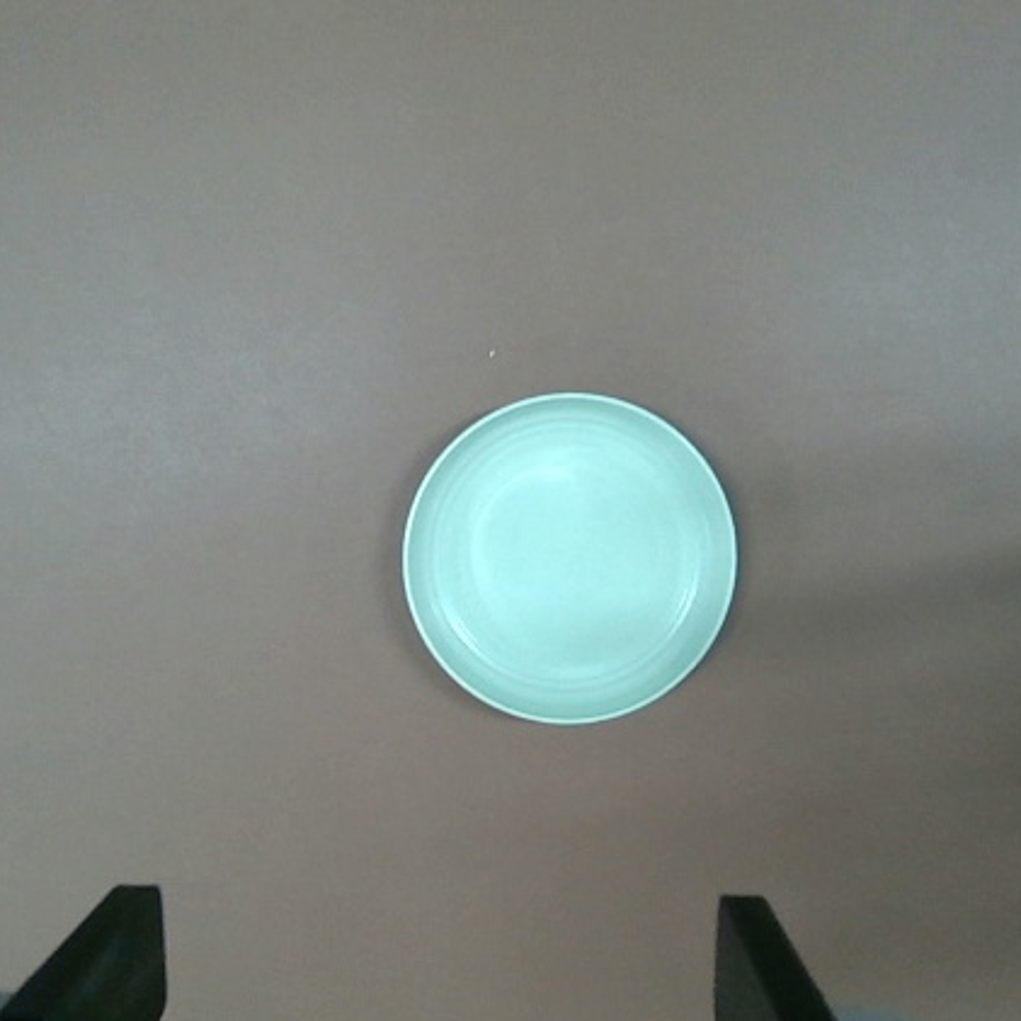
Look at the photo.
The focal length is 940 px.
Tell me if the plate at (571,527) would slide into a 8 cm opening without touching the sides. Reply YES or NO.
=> NO
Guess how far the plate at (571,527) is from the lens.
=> About 54 cm from the camera.
